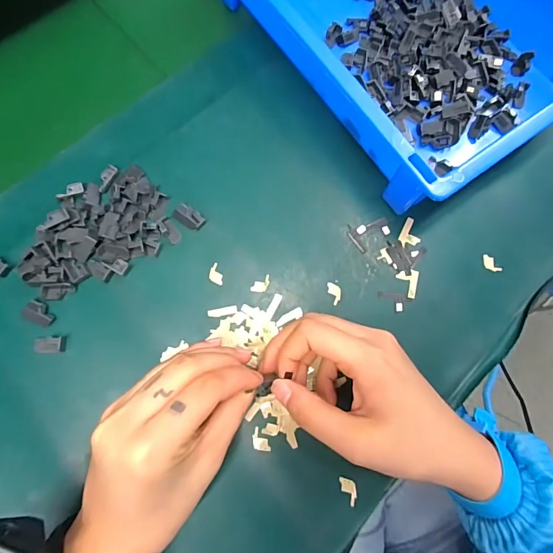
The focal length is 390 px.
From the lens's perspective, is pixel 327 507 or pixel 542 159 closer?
pixel 327 507

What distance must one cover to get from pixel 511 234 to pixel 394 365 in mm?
174

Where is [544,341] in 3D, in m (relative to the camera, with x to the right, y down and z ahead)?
(0.684, 0.158, 1.001)

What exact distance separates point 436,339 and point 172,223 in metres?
0.227

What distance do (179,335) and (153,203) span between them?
0.104 metres

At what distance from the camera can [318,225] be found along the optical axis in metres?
0.316

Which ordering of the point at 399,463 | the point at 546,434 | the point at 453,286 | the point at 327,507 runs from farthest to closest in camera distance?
1. the point at 546,434
2. the point at 453,286
3. the point at 327,507
4. the point at 399,463

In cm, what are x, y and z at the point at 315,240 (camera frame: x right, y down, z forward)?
(3.2, -3.1, 31.5)

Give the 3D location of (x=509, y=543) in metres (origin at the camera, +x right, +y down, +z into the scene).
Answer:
(0.141, 0.158, 0.254)

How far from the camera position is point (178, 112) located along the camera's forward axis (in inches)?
12.87

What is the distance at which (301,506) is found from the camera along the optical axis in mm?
285

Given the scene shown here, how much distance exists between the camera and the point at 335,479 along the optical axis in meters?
0.288

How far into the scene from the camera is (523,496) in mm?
257

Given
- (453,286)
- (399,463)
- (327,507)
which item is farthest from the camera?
(453,286)

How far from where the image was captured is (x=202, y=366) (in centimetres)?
24.1

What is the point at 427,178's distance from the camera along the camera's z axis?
0.824 feet

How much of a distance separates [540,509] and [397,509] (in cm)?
20.5

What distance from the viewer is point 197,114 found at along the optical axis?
12.85 inches

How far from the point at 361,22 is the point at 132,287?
306 mm

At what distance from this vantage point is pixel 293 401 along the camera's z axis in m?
0.253

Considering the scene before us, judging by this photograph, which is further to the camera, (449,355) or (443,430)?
(449,355)

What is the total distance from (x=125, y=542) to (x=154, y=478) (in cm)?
4.3
